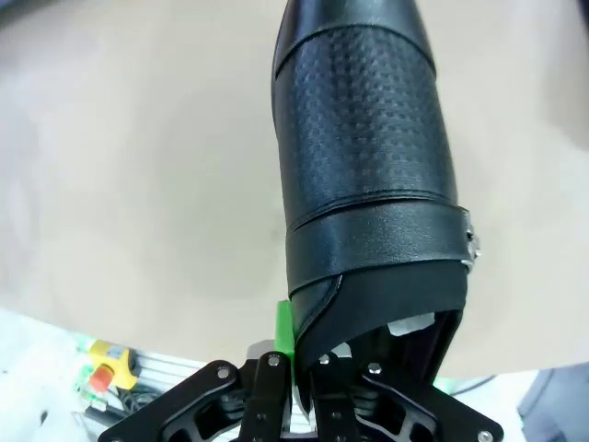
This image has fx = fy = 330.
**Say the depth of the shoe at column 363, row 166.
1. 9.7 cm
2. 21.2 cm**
1

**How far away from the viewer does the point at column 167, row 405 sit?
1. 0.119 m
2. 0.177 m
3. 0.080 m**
3

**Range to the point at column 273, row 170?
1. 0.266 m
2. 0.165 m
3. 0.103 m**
1

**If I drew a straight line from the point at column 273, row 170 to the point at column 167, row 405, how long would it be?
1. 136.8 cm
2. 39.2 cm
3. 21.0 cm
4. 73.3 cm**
3

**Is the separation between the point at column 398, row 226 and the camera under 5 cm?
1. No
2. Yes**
1

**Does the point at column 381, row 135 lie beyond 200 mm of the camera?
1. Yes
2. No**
2

